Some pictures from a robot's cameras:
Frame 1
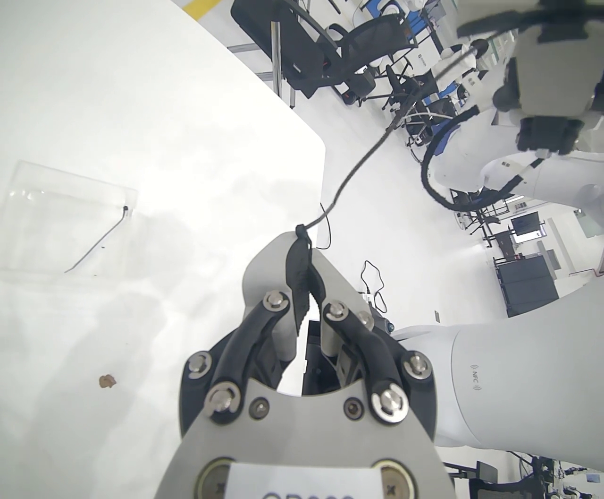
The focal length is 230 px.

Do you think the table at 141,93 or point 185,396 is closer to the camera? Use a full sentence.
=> Of the table at 141,93 and point 185,396, the lower depth value goes to point 185,396.
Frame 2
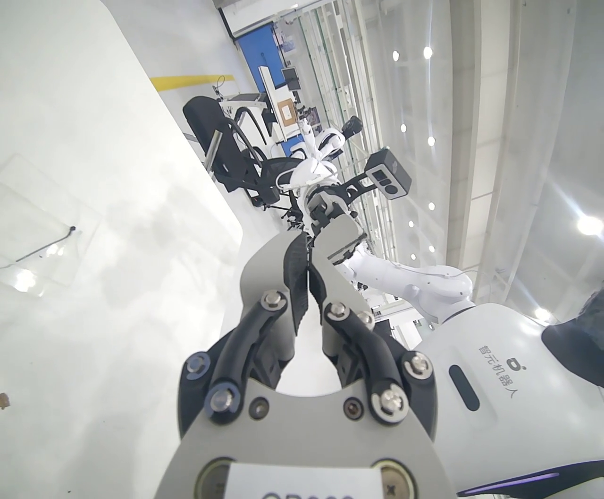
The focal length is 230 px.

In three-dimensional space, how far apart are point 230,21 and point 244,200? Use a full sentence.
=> The direct distance between point 230,21 and point 244,200 works out to 398.8 centimetres.
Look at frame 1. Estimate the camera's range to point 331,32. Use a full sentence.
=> The camera sees point 331,32 at a depth of 187.8 centimetres.
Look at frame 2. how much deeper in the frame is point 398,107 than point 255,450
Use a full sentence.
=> The distance from the camera to point 398,107 exceeds that to point 255,450 by 479.6 centimetres.
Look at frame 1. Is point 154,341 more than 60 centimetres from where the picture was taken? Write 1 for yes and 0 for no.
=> 0
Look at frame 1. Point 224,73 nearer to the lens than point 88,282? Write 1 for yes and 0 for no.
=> 0
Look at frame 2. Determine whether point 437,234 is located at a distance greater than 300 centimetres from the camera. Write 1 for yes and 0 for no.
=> 1
